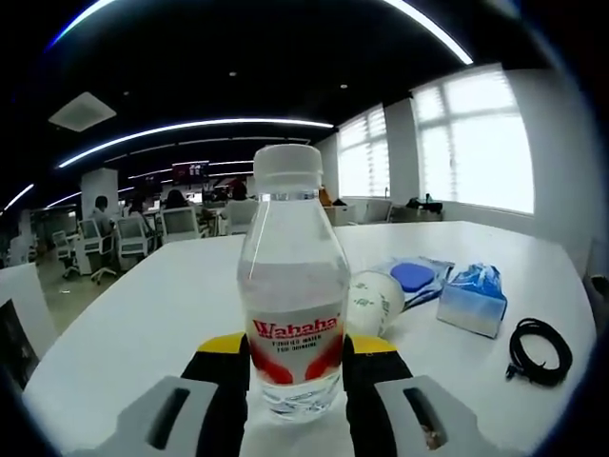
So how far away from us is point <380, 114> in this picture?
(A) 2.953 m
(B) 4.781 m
(A) 2.953 m
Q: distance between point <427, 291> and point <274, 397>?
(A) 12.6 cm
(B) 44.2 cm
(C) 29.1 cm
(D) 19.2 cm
(C) 29.1 cm
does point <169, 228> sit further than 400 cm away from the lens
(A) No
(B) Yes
(A) No
